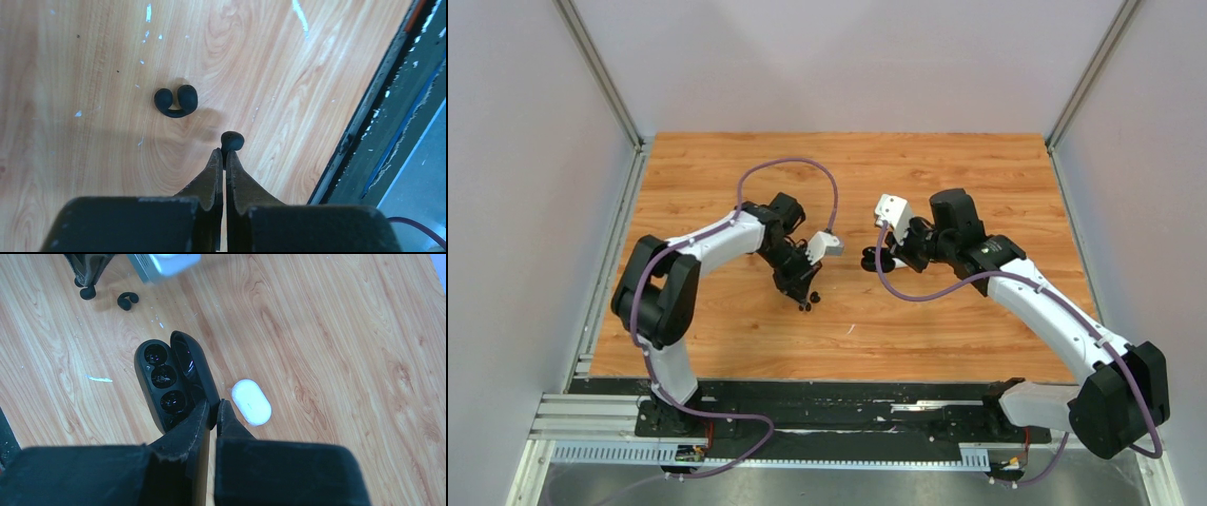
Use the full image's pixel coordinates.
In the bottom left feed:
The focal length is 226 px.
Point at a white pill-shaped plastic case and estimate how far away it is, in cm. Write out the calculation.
Position in the image: (251, 402)
Edge pixels: (238, 382), (265, 423)
Apparent span = sqrt((265 - 238)**2 + (423 - 382)**2) = 49 px
Physical span ~ 6.7 cm
Distance = focal length * physical span / apparent span = 226 * 6.7 / 49 = 30.9 cm
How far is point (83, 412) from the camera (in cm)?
28.2
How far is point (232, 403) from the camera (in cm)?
32.1
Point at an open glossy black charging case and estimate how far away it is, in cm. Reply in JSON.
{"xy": [163, 382], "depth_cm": 14.0}
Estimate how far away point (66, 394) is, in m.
0.28
